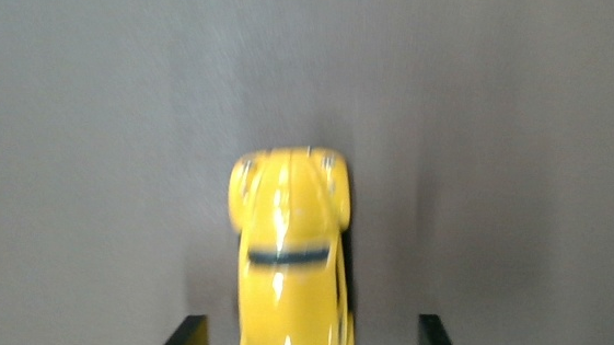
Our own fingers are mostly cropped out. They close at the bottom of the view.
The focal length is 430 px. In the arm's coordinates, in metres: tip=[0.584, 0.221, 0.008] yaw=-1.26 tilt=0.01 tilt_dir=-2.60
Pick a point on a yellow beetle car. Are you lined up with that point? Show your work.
Yellow beetle car: at (288, 193)
Spot straight below the gripper: (312, 328)
Error right in the image ≈ -0.006 m
Error up in the image ≈ 0.056 m
Image right, in the arm's axes = (cos(yaw), sin(yaw)) = (cos(-1.26), sin(-1.26)) = (0.306, -0.952)
Image up, in the arm's axes = (-sin(yaw), cos(yaw)) = (0.952, 0.306)
Move = error right × image right + error up × image up = -0.006 × (0.306, -0.952) + 0.056 × (0.952, 0.306) = (0.051, 0.023) m
Goal = tip + move = (0.584, 0.221) + (0.051, 0.023) = (0.635, 0.244) m
Length of the move = √(0.051² + 0.023²) = 0.056 m
Lined up (within 0.02 m)? 0.056 ≥ 0.02, so no
